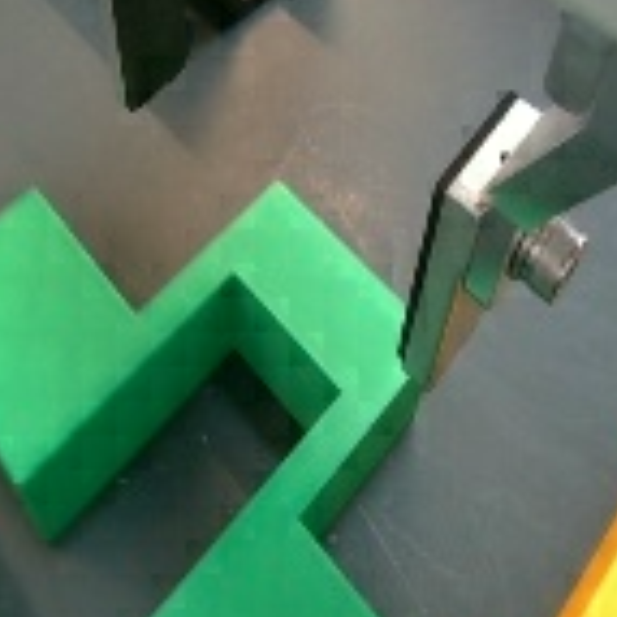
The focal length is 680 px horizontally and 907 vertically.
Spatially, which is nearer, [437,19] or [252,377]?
[252,377]

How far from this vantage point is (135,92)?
0.161 meters

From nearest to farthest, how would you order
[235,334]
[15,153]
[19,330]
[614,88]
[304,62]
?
[614,88], [19,330], [235,334], [15,153], [304,62]

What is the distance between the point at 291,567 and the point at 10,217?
0.112 m

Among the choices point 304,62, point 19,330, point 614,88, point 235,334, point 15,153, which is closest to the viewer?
point 614,88

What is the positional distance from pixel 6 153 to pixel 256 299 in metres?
0.122

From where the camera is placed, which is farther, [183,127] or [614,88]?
[183,127]

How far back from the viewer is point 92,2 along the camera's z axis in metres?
0.286

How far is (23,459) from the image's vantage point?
0.517 feet

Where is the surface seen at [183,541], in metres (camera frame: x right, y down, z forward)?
(-0.035, 0.049, 0.184)

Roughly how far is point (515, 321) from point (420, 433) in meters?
0.046

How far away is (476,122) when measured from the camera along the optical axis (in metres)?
0.266

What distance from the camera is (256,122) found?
25.9 centimetres

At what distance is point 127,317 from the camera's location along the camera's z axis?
17.8 cm

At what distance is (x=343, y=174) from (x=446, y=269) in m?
0.142

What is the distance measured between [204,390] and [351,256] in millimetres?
54

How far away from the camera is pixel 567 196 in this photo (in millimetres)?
91

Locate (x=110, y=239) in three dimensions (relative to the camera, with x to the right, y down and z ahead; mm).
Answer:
(-69, -18, 229)

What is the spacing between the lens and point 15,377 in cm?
16.8

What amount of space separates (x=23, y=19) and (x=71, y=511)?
17.7cm

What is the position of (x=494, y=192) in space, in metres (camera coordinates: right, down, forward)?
(0.026, -0.012, 0.098)

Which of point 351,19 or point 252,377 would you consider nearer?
point 252,377

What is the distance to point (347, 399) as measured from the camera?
17.3 cm
